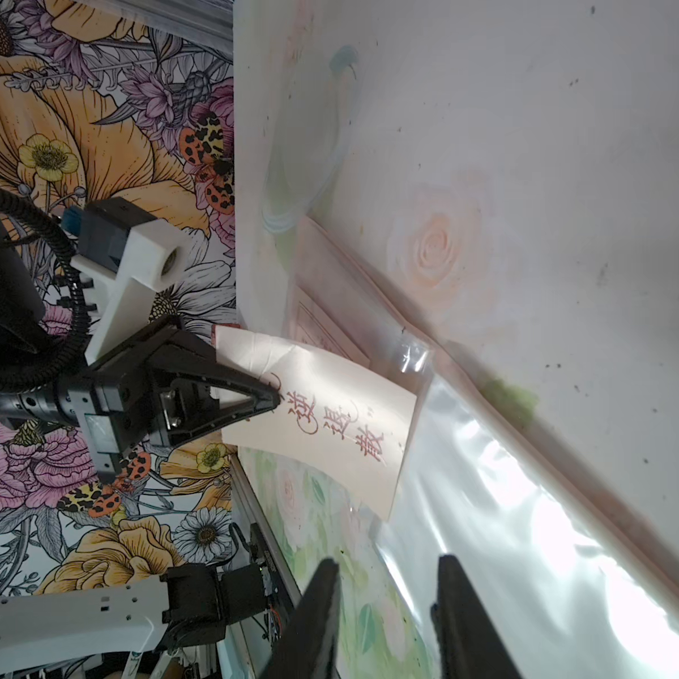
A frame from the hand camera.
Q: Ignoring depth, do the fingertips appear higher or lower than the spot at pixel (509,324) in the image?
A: In the image, the fingertips appear lower than the spot at pixel (509,324).
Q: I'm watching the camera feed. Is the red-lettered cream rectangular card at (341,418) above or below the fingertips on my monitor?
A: The red-lettered cream rectangular card at (341,418) appears above the fingertips in the shot.
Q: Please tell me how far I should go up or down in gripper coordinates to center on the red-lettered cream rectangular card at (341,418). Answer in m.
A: The gripper's vertical error to the red-lettered cream rectangular card at (341,418), expressed in its own frame, is 0.07 meters down.
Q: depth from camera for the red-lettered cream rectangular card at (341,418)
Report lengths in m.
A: The camera is 0.27 meters from the red-lettered cream rectangular card at (341,418).
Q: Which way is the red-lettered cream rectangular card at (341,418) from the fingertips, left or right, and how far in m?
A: Maybe 0.03 meters left.
